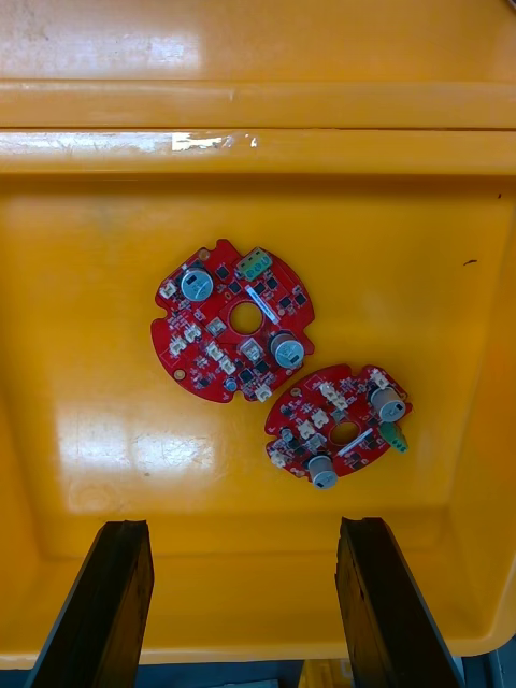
Prompt: What's the grasp width for the circuit board located at (199, 342)?
1. 0.361 meters 2. 0.090 meters 3. 0.180 meters 4. 0.045 meters
Response: 2

Prompt: Straight-line distance, the yellow bin located at (391, 166) to the circuit board located at (199, 342)?
1. 0.132 meters 2. 0.196 meters
Response: 1

Prompt: Of the circuit board located at (199, 342) and the yellow bin, which one is farther from the camera?
1. the circuit board 2. the yellow bin
Response: 1

